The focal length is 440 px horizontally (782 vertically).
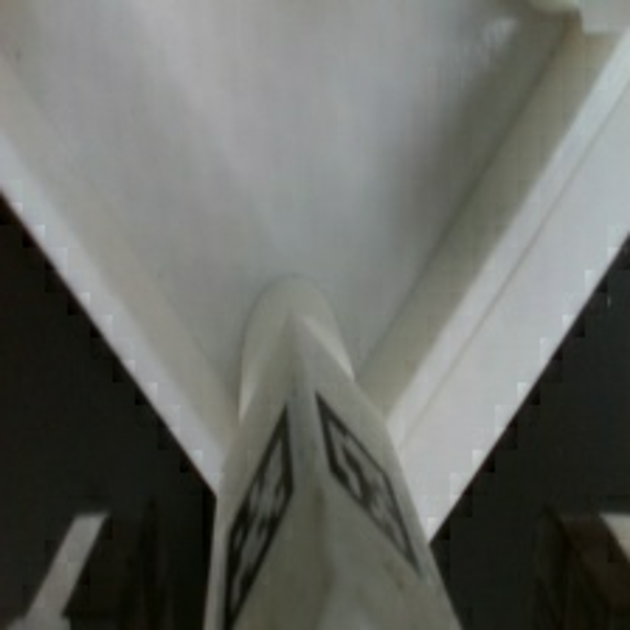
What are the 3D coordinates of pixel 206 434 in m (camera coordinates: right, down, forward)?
(-0.030, 0.019, 0.119)

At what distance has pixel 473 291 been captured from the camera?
0.123 meters

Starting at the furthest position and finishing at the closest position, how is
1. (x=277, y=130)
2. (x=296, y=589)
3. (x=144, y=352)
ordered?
(x=277, y=130) > (x=144, y=352) > (x=296, y=589)

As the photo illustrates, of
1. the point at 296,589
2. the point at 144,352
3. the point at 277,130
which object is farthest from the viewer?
the point at 277,130

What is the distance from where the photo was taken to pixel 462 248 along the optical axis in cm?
13.6

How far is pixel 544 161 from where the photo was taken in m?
0.122

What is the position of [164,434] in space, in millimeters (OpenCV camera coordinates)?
(-51, 23, 147)

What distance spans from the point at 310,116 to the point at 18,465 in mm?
112

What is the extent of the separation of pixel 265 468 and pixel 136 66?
8.6 centimetres

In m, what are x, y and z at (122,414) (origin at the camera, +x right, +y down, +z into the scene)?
(-0.064, 0.019, 0.144)

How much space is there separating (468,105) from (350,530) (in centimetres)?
10.5

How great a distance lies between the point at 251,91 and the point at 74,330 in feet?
0.224

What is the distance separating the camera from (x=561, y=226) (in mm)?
125

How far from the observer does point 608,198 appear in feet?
0.411

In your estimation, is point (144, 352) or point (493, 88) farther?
point (493, 88)

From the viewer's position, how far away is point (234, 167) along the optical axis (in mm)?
134

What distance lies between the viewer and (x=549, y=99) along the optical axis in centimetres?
13.4

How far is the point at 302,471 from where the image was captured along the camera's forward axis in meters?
0.070

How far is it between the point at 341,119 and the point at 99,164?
2.80 inches

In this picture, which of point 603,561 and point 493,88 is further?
point 493,88

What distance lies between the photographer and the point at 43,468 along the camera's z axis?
0.143m

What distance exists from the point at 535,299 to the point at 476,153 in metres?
0.034
